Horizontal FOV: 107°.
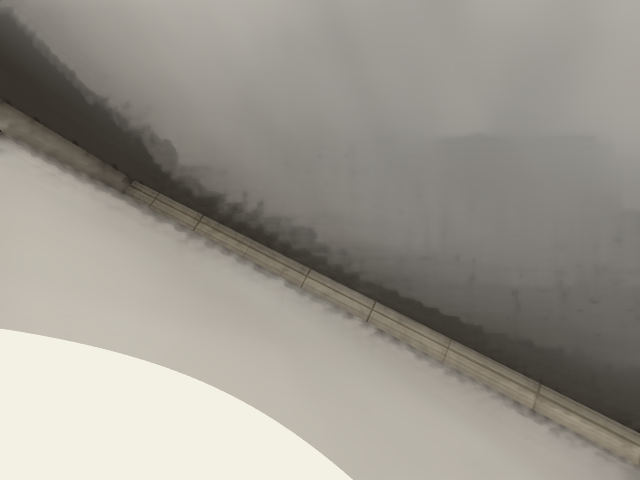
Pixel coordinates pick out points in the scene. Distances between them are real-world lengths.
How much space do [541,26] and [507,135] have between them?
1.54 inches

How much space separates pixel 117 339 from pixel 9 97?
49.12 inches

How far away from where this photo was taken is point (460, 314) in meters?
0.46

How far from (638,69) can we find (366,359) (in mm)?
106

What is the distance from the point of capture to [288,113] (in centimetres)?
15.2

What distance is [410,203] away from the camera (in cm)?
18.0

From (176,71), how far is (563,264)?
29.7cm

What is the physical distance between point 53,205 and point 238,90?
14.1 cm

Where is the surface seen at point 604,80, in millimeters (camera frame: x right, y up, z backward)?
(82, 46, -69)

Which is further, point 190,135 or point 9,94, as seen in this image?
point 9,94

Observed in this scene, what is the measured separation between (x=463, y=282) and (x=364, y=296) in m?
0.84

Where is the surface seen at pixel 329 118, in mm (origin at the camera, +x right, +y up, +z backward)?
(6, 71, -138)

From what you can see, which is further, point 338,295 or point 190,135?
point 338,295

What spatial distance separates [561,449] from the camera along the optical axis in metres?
0.09

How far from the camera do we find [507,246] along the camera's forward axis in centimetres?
17.1

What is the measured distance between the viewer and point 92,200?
0.10 meters

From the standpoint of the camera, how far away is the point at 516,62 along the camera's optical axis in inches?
2.94

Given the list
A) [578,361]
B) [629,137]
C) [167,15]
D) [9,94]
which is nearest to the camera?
[629,137]

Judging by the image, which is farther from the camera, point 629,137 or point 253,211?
point 253,211

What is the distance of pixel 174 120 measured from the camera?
0.838ft

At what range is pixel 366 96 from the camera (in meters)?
0.11

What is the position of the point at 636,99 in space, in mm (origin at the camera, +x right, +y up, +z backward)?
(92, 41, -69)

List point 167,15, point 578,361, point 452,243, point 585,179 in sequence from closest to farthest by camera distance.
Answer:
point 585,179 → point 167,15 → point 452,243 → point 578,361
